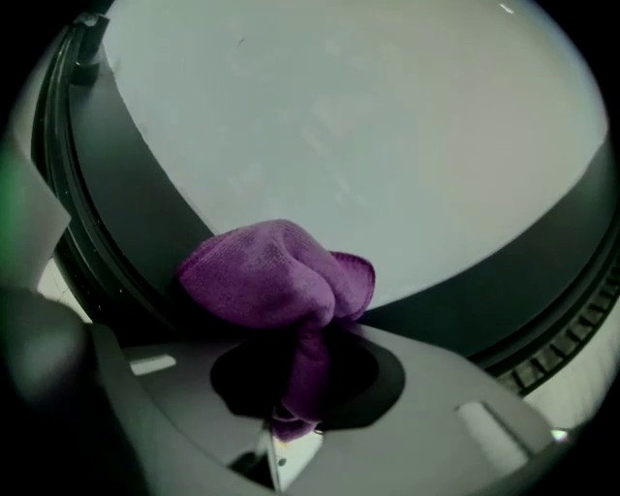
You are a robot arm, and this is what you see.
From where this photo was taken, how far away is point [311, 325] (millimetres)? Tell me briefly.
It's roughly 85 mm from the lens.
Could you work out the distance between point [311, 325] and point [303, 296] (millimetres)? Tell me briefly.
Estimated: 21 mm.
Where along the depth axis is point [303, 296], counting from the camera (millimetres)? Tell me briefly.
It's about 82 mm away.
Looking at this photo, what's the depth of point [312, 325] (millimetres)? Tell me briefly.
Point [312, 325] sits about 85 mm away.
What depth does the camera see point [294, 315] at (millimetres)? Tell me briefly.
That's 84 mm.
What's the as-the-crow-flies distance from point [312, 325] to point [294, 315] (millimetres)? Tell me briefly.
roughly 13 mm
